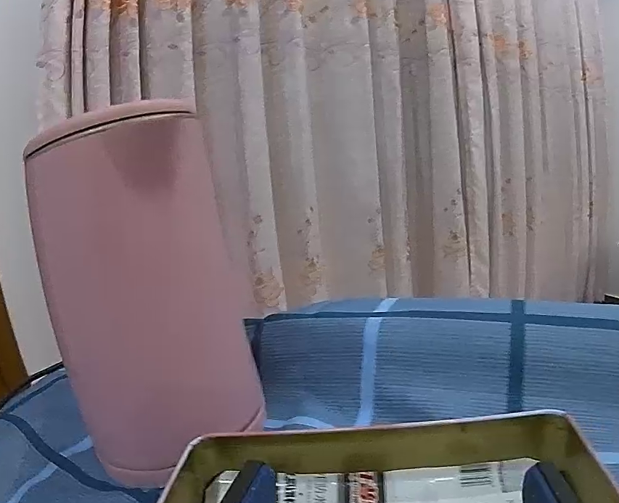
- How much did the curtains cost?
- I can't tell their price from a photo.
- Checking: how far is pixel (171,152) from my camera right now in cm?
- Estimated at 24.2 cm.
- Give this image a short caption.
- Pink cylinder and open tin
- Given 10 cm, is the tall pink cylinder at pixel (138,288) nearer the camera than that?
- Nope.
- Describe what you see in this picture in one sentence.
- A pink cylindrical container stands on a blue checked cloth beside an open metal tin with printed labels inside, with pale floral curtains in the background.
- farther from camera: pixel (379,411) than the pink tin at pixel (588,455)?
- Yep.
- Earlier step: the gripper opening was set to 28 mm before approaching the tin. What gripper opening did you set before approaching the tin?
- The gripper opening was set to 28 mm.
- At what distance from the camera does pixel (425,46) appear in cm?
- Close to 121.0 cm.
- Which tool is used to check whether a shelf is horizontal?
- A spirit level
